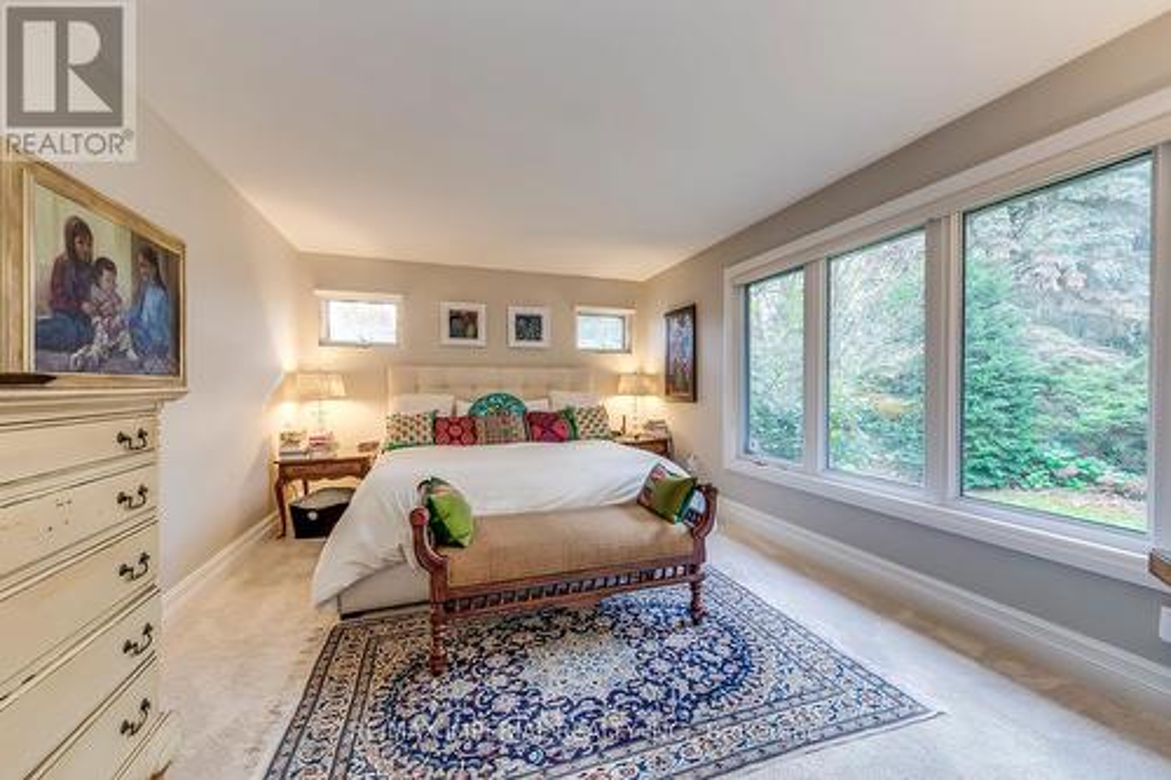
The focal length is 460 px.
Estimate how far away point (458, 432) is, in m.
3.91
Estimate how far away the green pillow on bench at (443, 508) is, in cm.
210.4
